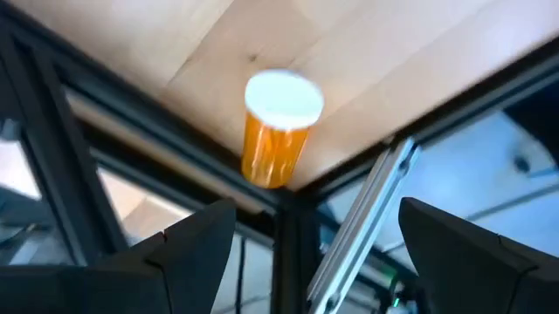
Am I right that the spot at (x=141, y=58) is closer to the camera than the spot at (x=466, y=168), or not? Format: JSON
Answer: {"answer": true}
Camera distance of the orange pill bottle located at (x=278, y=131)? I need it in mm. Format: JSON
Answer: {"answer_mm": 172}
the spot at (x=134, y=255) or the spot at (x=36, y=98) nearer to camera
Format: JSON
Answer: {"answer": "spot at (x=134, y=255)"}
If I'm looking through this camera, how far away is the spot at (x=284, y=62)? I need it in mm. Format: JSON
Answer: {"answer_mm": 177}
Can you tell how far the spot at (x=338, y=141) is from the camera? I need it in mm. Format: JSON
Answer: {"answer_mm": 226}
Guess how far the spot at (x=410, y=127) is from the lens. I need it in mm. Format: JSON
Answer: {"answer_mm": 217}
